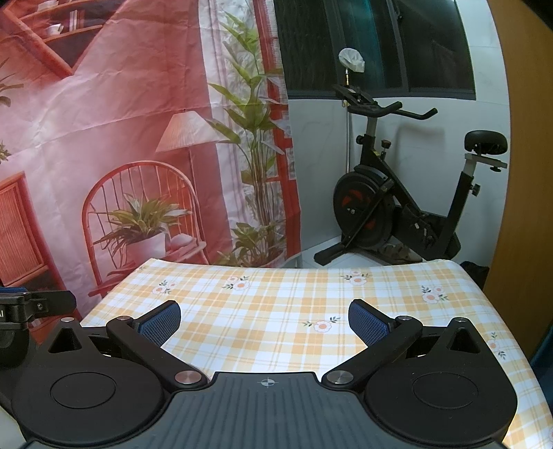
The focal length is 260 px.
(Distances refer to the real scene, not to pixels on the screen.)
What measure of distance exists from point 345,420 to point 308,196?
5.297 ft

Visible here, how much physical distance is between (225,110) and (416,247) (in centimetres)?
110.1

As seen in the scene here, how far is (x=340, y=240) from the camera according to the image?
1.753 meters

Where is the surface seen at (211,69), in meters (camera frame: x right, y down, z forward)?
(-0.194, -0.611, 0.752)

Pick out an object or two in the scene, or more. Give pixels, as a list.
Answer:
- wooden door (525,172)

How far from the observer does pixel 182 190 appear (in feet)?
2.717

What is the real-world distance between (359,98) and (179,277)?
126.2cm

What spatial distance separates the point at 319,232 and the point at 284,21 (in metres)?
1.510

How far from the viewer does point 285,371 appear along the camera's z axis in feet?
1.179

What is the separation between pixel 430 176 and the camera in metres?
1.197

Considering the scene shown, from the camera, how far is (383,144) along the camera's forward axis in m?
1.140

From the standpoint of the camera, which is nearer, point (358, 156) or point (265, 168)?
point (265, 168)

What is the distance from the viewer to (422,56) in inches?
39.92

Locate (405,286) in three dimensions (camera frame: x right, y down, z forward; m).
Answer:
(0.305, 0.097, 0.495)

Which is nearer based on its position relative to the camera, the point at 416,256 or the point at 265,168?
the point at 265,168

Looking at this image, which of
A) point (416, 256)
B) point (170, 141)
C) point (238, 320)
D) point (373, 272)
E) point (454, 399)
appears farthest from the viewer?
point (416, 256)

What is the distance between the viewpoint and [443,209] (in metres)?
1.175

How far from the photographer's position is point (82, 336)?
6.6 cm
